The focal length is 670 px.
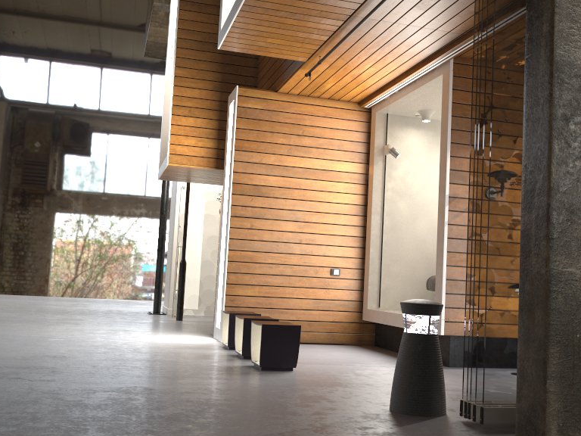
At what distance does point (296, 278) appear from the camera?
8162 mm

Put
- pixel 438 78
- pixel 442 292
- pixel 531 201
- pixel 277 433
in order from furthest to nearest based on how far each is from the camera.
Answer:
pixel 438 78 > pixel 442 292 > pixel 277 433 > pixel 531 201

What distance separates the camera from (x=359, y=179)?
849cm

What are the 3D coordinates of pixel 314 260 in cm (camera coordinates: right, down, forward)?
(29, 53, 824)

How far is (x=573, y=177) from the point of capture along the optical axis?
6.75ft

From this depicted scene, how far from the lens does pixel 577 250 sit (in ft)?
6.70

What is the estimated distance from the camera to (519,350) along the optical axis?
6.95 feet

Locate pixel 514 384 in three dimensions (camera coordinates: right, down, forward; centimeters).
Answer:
(128, 95, 382)

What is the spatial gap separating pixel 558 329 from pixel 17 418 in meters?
2.69

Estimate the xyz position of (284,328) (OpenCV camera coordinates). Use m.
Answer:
(-0.05, 0.93, 5.65)

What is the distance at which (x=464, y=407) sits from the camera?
3.93 metres

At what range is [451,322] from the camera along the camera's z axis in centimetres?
642

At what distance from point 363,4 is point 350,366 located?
321 centimetres

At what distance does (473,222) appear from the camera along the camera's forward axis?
4.02 metres

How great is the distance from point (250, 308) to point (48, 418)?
15.1 feet

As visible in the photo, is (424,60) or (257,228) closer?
(424,60)

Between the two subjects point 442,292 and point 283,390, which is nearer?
point 283,390

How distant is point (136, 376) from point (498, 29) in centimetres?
344

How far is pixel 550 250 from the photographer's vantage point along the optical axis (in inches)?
79.4

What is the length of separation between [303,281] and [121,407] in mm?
4535

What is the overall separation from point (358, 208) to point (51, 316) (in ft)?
17.2

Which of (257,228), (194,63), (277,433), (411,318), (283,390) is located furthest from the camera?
(194,63)

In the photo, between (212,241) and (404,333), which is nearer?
(404,333)
